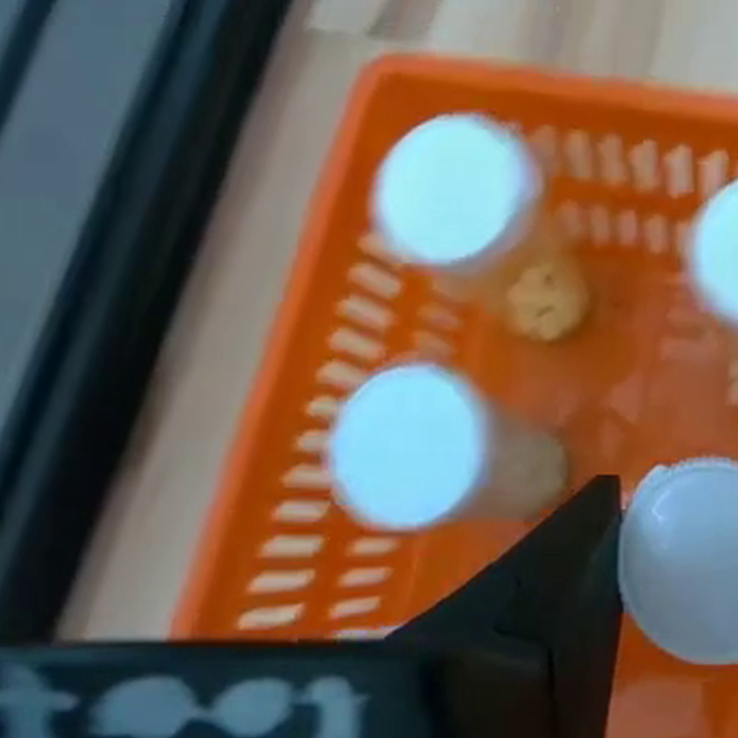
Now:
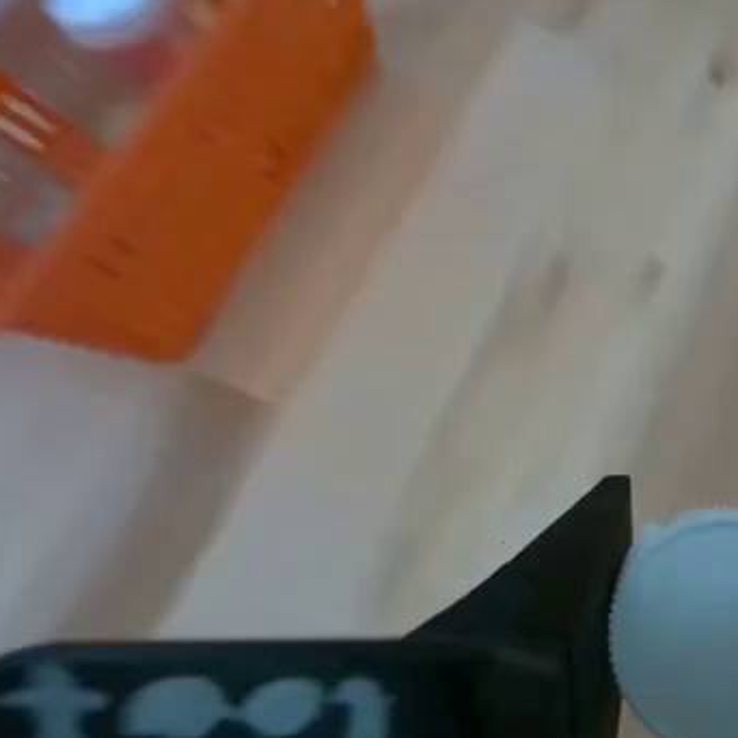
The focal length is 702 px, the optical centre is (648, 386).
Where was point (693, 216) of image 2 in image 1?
out of view
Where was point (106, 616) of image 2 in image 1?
out of view
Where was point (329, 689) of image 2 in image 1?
on the gripper
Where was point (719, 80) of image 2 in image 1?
out of view
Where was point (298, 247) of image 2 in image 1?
out of view
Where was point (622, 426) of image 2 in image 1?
out of view
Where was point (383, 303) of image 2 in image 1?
out of view
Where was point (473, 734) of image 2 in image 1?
on the gripper
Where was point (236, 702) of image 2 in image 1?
on the gripper
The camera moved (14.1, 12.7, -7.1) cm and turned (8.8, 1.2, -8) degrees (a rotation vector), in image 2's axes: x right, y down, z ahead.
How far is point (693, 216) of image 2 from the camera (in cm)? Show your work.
Same point in image 1: out of view, so can't triangulate
Estimated depth ≈ 20.2 cm
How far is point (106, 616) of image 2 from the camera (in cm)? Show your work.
Same point in image 1: out of view, so can't triangulate
Estimated depth ≈ 17.6 cm
